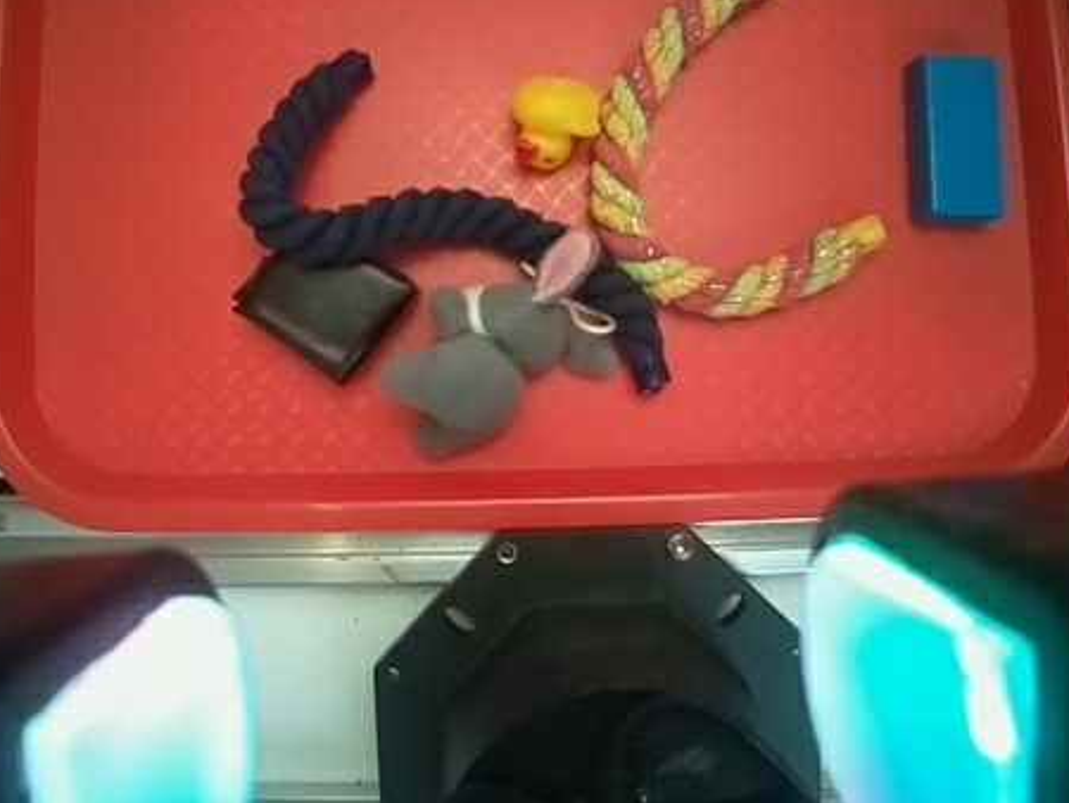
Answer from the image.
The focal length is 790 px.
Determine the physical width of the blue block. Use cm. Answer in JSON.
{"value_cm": 3.5}
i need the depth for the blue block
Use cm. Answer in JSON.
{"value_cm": 28.8}
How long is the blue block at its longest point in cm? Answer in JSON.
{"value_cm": 6.5}
